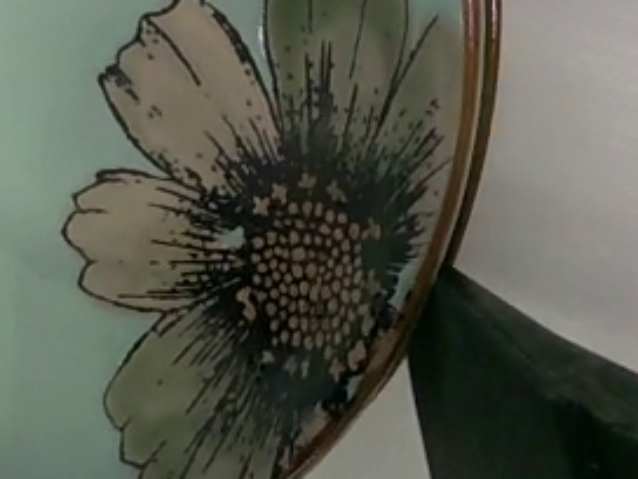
Tell me the distance from the camera to the spot at pixel (338, 473). Give it in centimeters.
~19.2 cm
What distance separates the spot at pixel (533, 409) from the camera (centimeters)?
~9.9 cm
The spot at pixel (207, 365) is how far from the spot at pixel (144, 466) (centimeters)?
~2.2 cm
Quick one: depth of the spot at pixel (224, 127) (centimeters)?
~15.8 cm
I need to know if the spot at pixel (144, 466) is closer than 10 cm to the camera.
no
how far away is the spot at pixel (413, 81) from the camera in this shot
Give it in centimeters.
~14.0 cm
Camera distance of the spot at pixel (207, 365) (centimeters)?
~16.3 cm
Quick one: depth of the spot at pixel (64, 22) (centimeters)?
~17.1 cm
